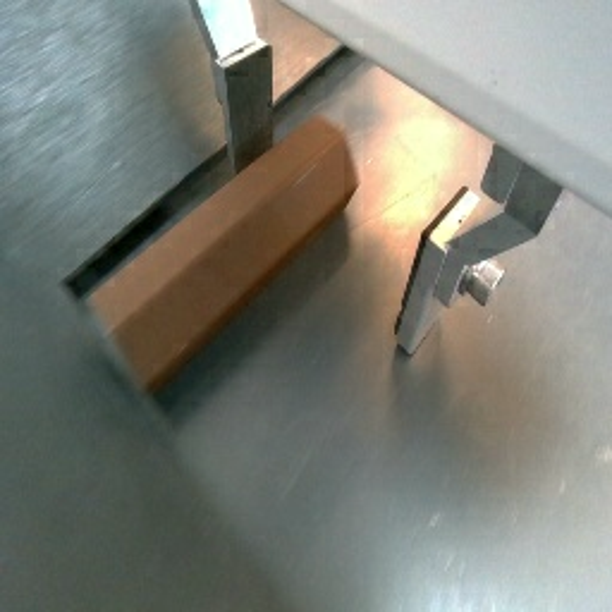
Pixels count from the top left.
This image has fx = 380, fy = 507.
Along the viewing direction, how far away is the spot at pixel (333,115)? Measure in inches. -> 8.0
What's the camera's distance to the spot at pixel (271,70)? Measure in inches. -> 6.2
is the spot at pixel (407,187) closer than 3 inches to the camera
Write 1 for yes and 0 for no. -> 0
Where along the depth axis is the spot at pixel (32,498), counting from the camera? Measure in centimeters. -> 7.8
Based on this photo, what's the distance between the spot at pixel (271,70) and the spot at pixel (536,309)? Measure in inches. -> 4.9
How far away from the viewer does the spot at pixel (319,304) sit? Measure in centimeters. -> 14.3
